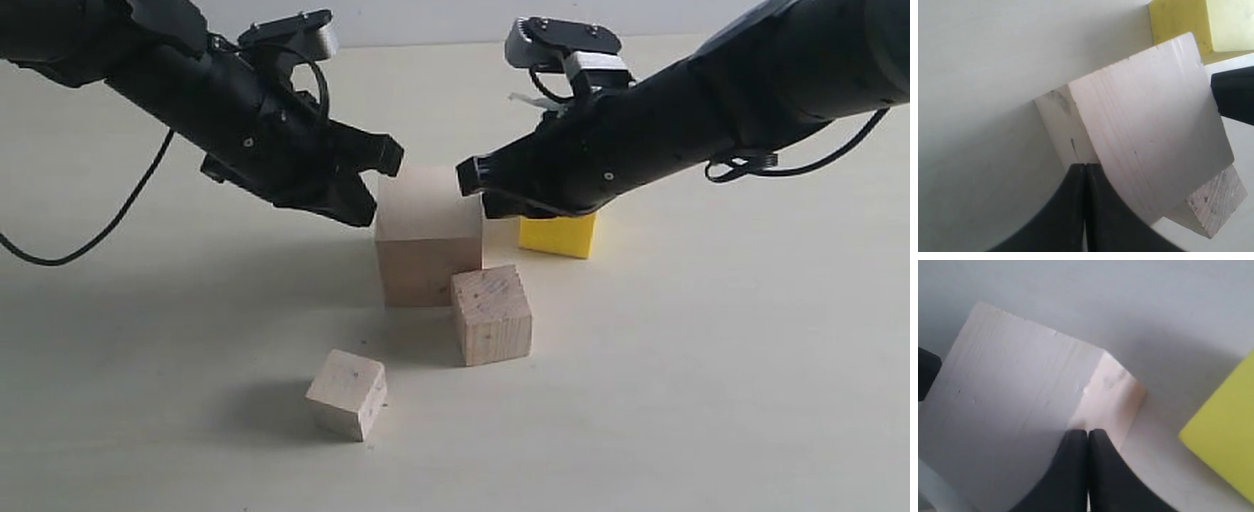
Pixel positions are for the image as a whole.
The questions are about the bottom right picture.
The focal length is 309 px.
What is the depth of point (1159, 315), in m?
0.203
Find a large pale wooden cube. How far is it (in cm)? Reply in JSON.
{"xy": [1013, 416], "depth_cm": 12.9}
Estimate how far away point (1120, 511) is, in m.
0.066
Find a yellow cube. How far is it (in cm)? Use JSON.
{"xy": [1245, 423], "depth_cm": 11.5}
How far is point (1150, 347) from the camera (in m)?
0.199
